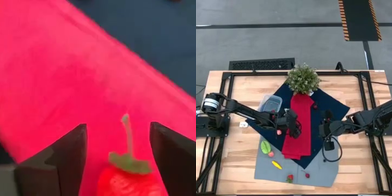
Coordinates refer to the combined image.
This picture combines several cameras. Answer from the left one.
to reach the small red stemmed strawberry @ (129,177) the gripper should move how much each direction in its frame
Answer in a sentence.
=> Seen from the gripper's frame, the fingertips reach the small red stemmed strawberry @ (129,177) by moving 0.9 centimeters to the right, 3.5 centimeters down and 0.2 centimeters back.
